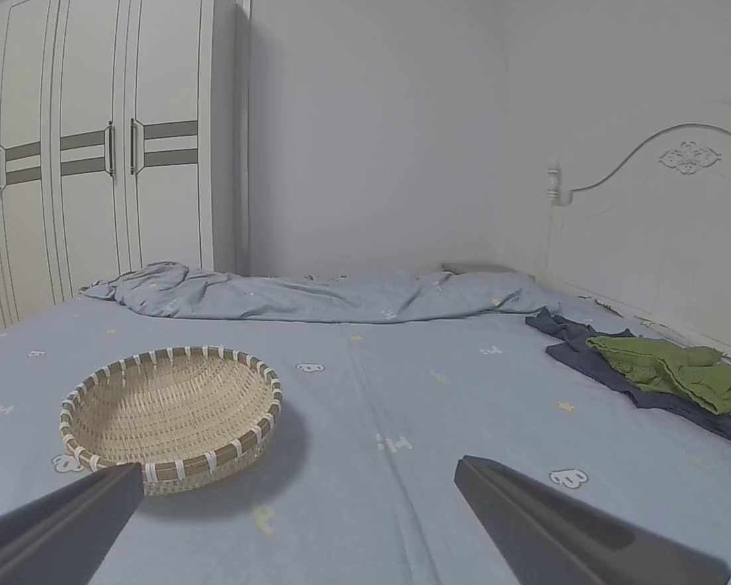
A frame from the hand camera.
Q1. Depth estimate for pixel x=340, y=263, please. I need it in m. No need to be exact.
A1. 1.95

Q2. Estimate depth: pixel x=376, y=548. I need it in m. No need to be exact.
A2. 0.27

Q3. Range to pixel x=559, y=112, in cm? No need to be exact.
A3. 144

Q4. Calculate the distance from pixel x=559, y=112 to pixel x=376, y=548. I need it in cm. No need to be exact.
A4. 183

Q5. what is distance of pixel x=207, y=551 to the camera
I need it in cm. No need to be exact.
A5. 23

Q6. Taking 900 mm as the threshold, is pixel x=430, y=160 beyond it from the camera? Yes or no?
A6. yes

